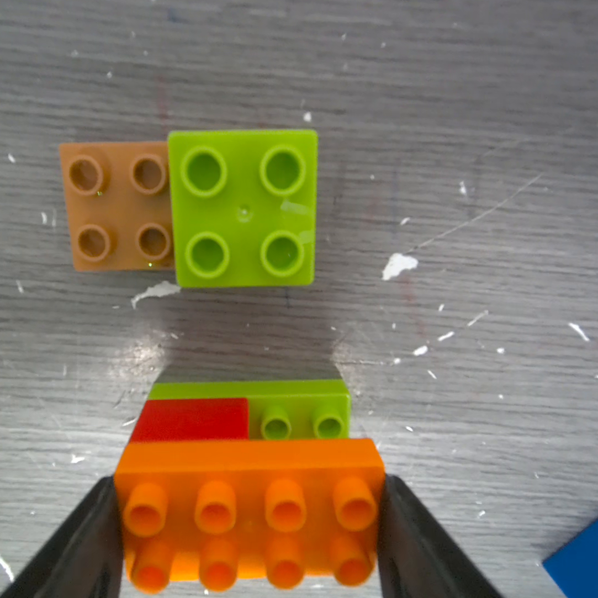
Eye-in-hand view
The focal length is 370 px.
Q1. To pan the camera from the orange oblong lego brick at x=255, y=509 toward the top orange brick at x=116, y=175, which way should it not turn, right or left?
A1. right

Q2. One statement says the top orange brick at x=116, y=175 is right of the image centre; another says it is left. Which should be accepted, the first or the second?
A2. the second

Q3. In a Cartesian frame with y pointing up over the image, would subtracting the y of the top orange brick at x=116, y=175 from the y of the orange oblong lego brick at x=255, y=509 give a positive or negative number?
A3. negative

